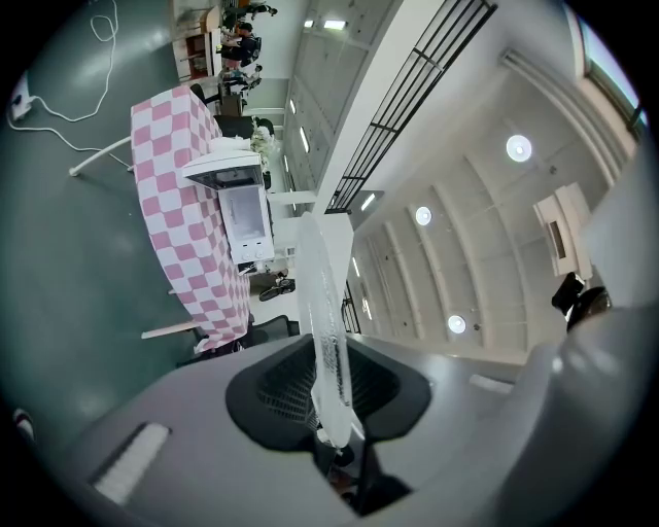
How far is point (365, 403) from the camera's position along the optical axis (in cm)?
7.0

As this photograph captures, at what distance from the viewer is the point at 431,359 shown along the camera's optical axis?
0.063 m

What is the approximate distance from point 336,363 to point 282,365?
3.7 centimetres

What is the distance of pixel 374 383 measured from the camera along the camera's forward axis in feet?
0.216

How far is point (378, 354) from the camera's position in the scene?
75 millimetres

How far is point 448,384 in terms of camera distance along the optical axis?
0.145 feet

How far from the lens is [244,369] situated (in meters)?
0.061

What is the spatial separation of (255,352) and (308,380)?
0.045 meters

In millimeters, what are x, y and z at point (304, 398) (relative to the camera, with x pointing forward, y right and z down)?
(86, -14, 95)

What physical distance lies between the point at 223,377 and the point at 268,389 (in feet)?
0.071

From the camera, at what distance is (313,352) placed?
0.100 metres

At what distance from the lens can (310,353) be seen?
97mm

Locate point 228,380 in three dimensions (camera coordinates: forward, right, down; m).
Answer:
(0.052, -0.043, 0.053)

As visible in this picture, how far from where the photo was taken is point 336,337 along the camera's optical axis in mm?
95

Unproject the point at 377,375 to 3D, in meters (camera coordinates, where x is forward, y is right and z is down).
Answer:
(0.065, 0.026, 0.057)

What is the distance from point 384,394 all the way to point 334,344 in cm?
4.4
